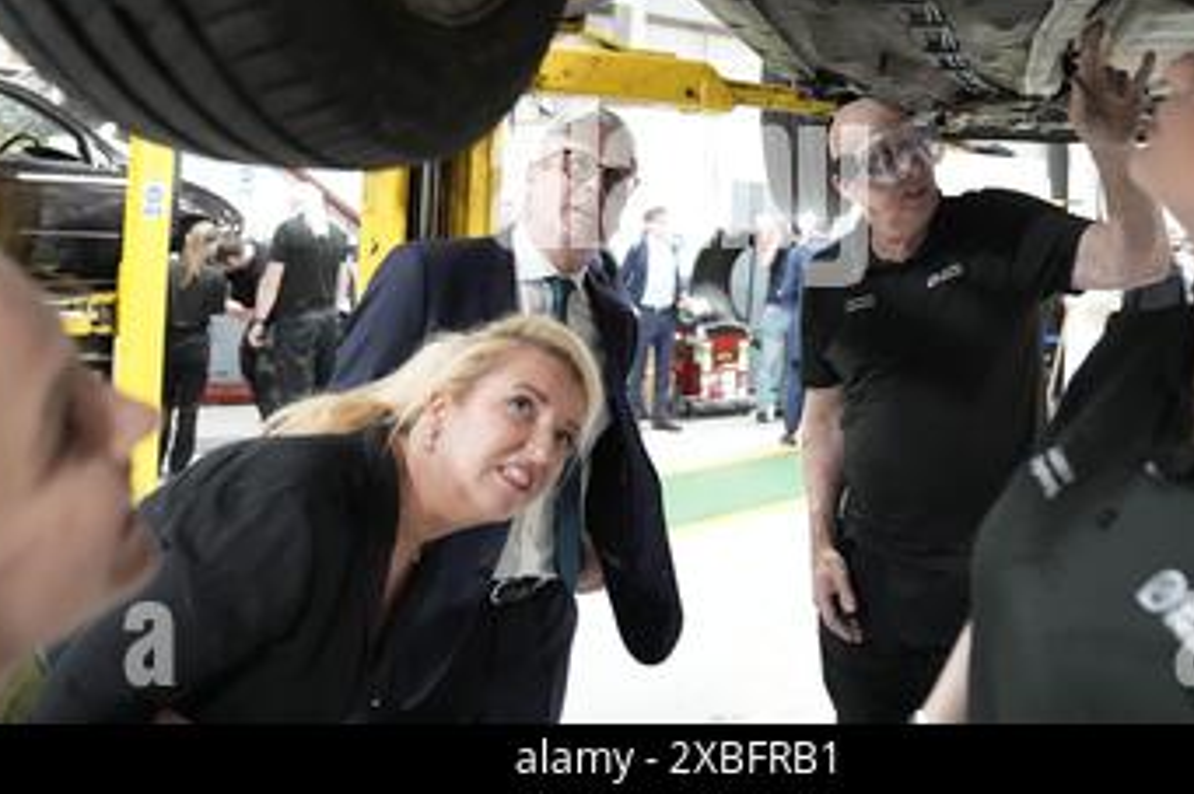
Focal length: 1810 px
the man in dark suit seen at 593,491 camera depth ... 2.6 m.
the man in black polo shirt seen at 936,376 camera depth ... 2.8 m.
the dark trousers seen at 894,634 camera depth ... 2.8 m.
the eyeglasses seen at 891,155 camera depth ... 2.8 m.
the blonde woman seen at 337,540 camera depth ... 2.0 m.
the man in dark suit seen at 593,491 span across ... 0.4 m.
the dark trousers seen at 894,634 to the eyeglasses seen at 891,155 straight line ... 0.7 m.
